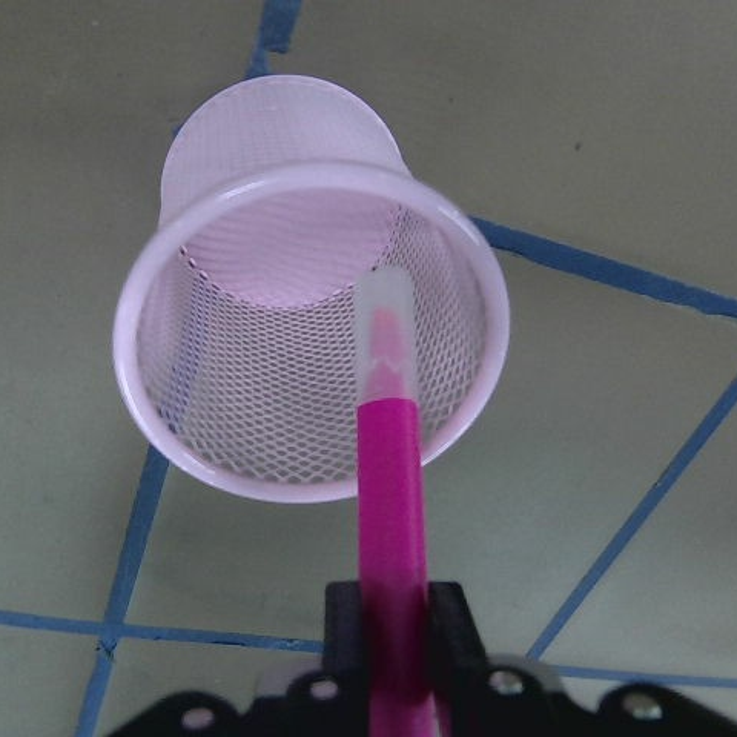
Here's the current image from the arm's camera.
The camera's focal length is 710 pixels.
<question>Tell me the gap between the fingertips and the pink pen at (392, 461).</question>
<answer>roughly 38 mm</answer>
